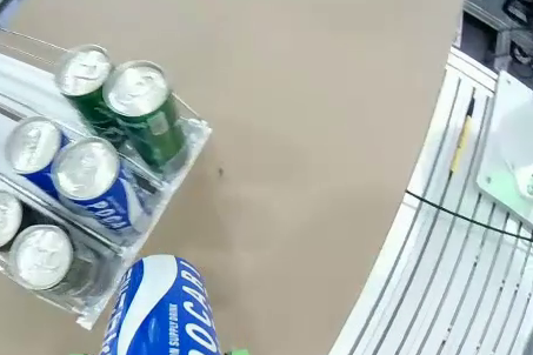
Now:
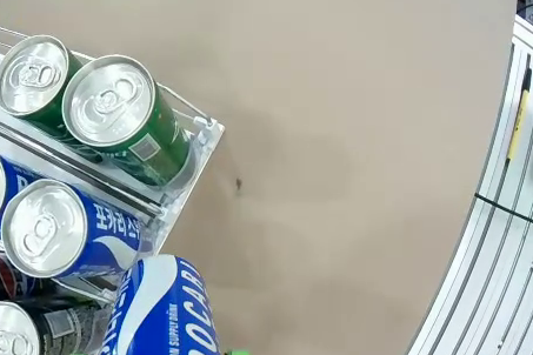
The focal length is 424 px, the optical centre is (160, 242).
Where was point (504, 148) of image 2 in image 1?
[447, 162]
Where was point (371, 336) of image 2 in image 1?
[325, 291]
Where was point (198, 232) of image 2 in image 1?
[188, 207]
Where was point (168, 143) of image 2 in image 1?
[173, 125]
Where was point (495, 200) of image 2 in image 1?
[440, 204]
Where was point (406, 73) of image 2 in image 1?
[353, 94]
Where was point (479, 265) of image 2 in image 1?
[426, 259]
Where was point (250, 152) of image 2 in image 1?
[230, 149]
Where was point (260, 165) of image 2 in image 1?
[237, 159]
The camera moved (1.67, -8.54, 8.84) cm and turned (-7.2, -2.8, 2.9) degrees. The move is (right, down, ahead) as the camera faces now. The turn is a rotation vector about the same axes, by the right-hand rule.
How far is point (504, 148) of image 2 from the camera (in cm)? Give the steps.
Match in image 1: (447, 162)
Lens distortion: too large to triangulate
Depth by eye ~ 39.8 cm
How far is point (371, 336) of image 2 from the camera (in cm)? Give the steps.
Match in image 1: (325, 291)
Lens distortion: too large to triangulate
Depth by eye ~ 30.4 cm
